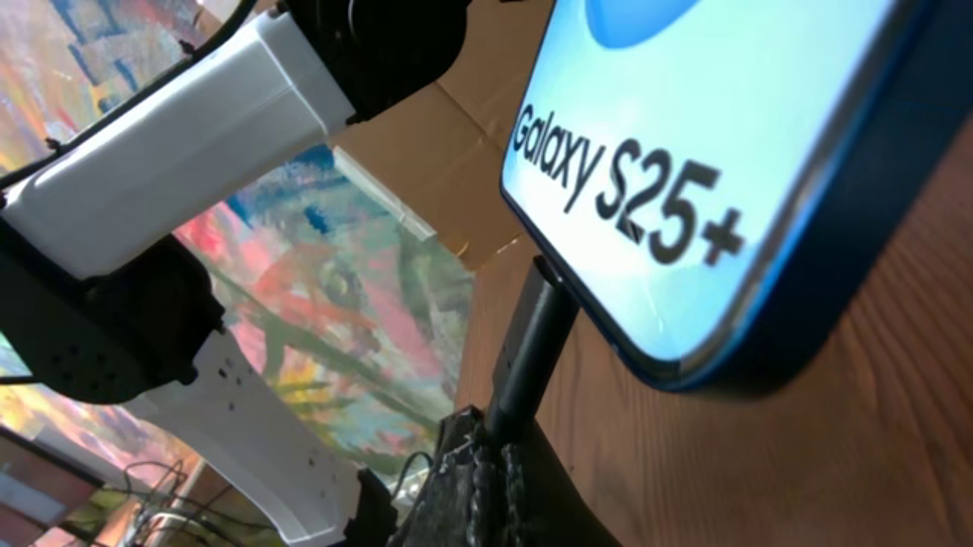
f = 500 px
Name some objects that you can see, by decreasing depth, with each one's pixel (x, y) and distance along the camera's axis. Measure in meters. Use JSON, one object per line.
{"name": "colorful abstract painting", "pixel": [358, 322], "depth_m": 1.108}
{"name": "brown cardboard box", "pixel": [441, 148], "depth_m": 0.818}
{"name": "blue smartphone", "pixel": [713, 183], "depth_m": 0.044}

